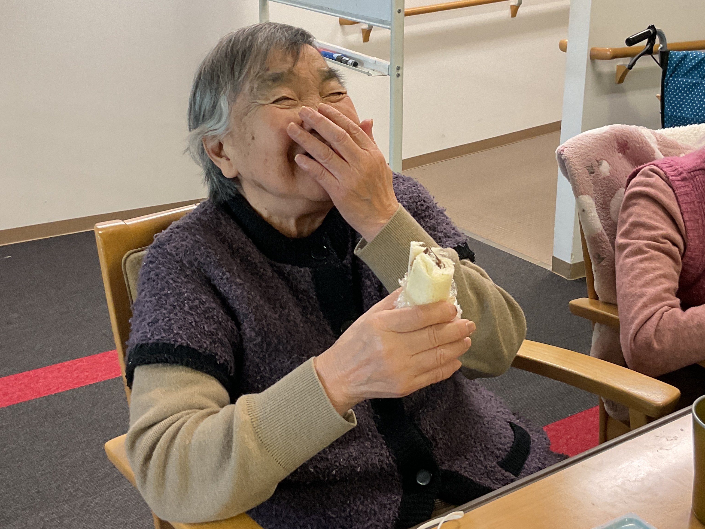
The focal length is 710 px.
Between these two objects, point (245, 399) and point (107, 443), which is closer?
point (245, 399)

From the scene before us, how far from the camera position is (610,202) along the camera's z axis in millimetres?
1545

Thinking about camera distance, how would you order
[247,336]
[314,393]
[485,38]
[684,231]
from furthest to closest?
[485,38]
[684,231]
[247,336]
[314,393]

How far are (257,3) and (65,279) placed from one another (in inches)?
72.4

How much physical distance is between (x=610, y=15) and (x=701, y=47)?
450 mm

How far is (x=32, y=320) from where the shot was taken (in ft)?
9.60

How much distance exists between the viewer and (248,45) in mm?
1091

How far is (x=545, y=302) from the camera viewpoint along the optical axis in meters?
2.96

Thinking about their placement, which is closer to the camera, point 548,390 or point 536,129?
point 548,390

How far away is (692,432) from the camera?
0.78m

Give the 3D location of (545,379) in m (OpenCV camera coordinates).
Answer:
(0.66, 0.39, 2.43)

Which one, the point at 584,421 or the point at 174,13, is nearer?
the point at 584,421

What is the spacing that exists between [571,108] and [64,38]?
2.48 metres

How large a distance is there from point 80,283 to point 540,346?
250 centimetres

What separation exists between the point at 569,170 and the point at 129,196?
2.97m

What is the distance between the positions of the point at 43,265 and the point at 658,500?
3264mm

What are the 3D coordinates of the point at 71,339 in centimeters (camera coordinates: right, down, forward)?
(-109, 29, 279)

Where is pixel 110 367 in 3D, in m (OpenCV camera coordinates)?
(-0.87, 0.37, 2.59)

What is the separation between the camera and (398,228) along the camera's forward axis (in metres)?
1.03

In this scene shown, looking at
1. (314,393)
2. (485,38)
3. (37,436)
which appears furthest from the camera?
(485,38)

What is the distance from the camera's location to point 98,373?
256cm

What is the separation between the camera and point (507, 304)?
1.19m

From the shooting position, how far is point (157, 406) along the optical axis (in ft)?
2.96
